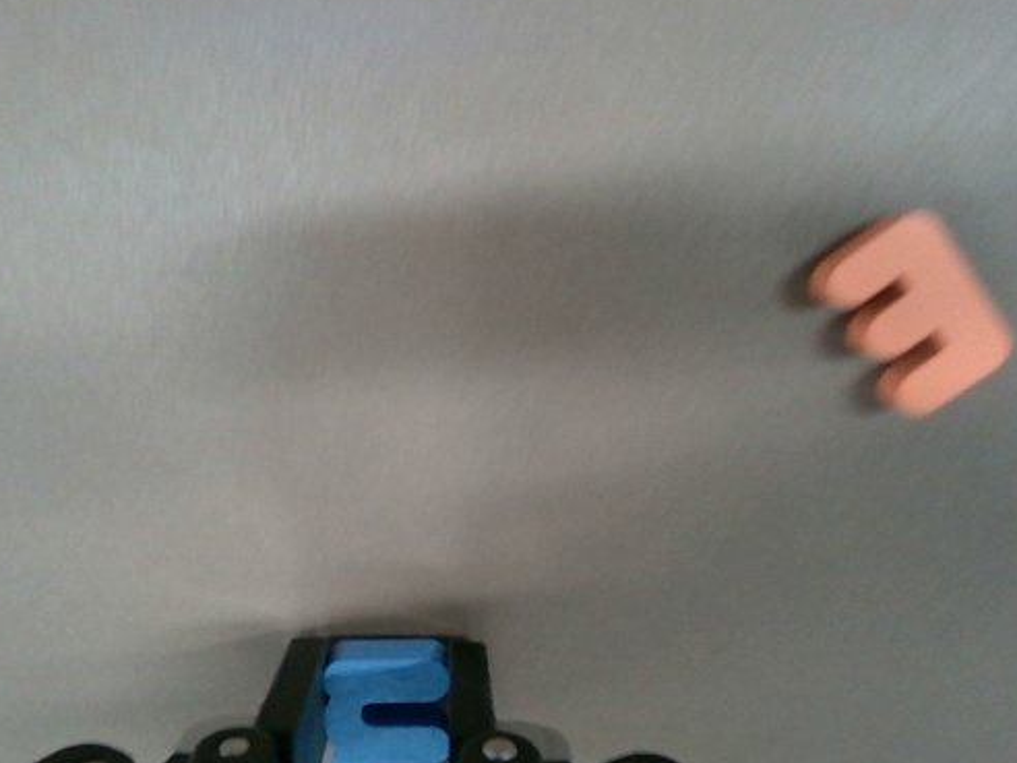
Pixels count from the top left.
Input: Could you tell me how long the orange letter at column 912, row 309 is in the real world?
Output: 0.033 m
